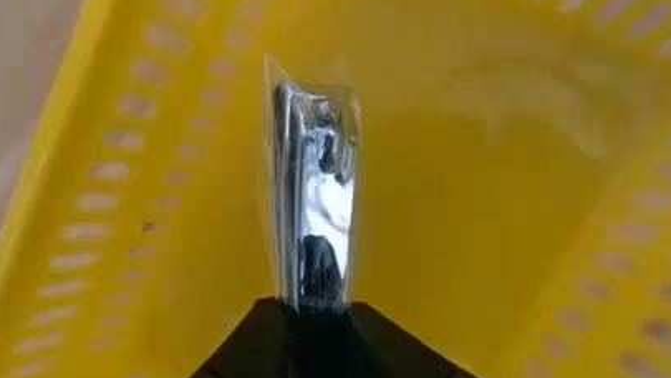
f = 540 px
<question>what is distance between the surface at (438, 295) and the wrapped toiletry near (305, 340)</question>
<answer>5.2 centimetres.</answer>
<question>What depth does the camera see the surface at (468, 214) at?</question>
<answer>13.4 centimetres.</answer>
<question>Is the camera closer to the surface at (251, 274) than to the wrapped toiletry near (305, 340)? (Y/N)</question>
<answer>N.</answer>
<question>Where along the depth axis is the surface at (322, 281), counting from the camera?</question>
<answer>9.5 centimetres.</answer>
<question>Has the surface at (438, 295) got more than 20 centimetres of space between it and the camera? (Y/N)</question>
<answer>N.</answer>
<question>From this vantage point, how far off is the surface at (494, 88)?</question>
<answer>13.1 centimetres.</answer>
